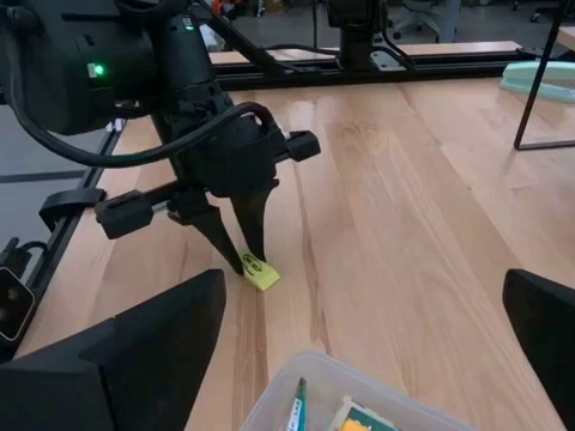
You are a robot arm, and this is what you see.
**In terms of distance to the camera, which is greater: point (361,212) or point (252,65)?**
Point (252,65) is the farther one.

**distance from point (252,65) to point (453,198)? No need to be exact.**
About 415 millimeters apart.

**Which of point (510,299) and point (412,186) is at the greater distance from the camera?**
That would be point (412,186).

**Can you tell me which is farther away, point (453,198) or point (394,297)?**
It would be point (453,198).

**Along the viewing direction, how far away is point (73,377)? No need to be exact.**
That's 56 millimeters.

